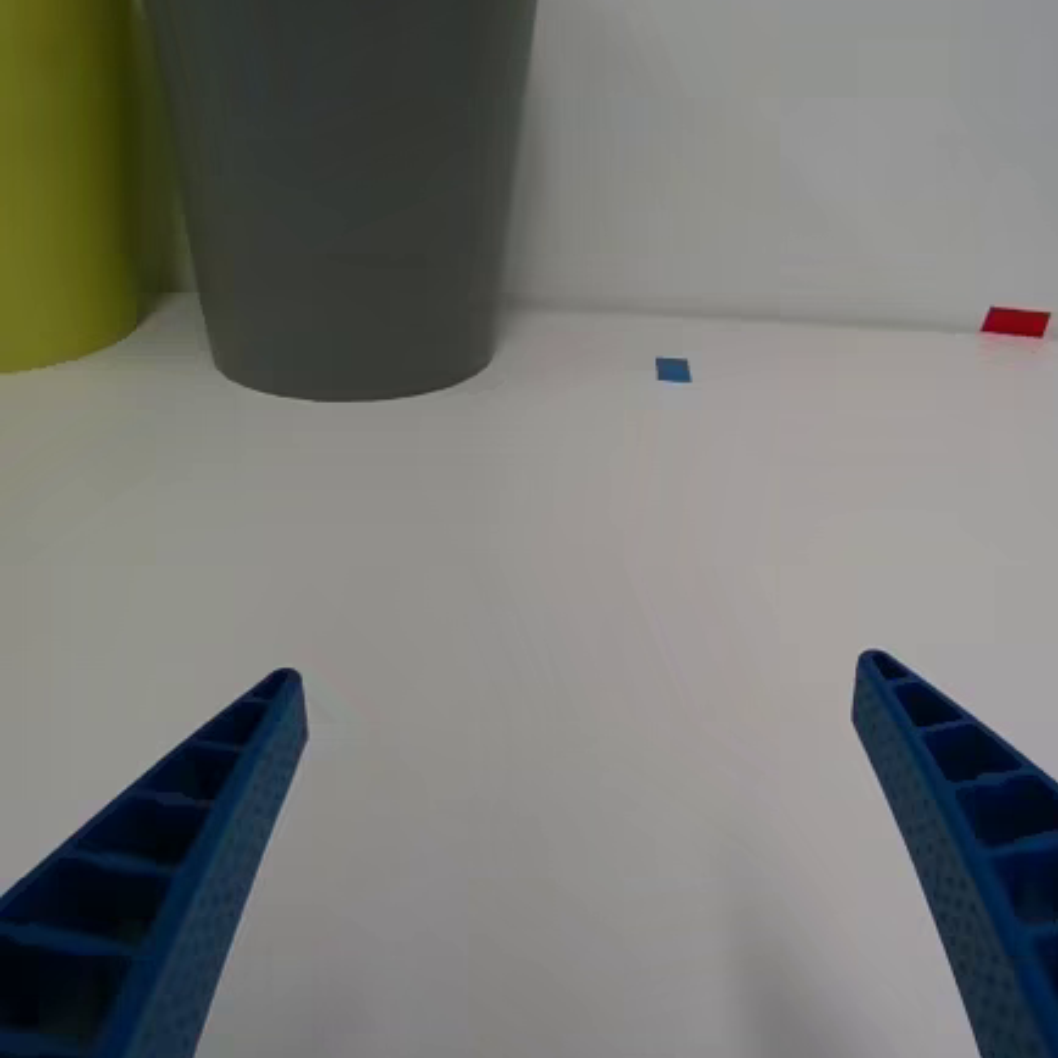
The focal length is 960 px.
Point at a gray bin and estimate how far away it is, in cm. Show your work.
Position in the image: (347, 120)
Edge pixels: (175, 126), (513, 167)
Apparent span = √((513 - 175)² + (167 - 126)²) = 340 px
True span ≈ 16.3 cm
Depth = focal length × true span / apparent span = 960 × 16.3 / 340 = 46.0 cm
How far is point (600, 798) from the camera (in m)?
0.249
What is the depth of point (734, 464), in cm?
44.4
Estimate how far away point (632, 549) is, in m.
0.367
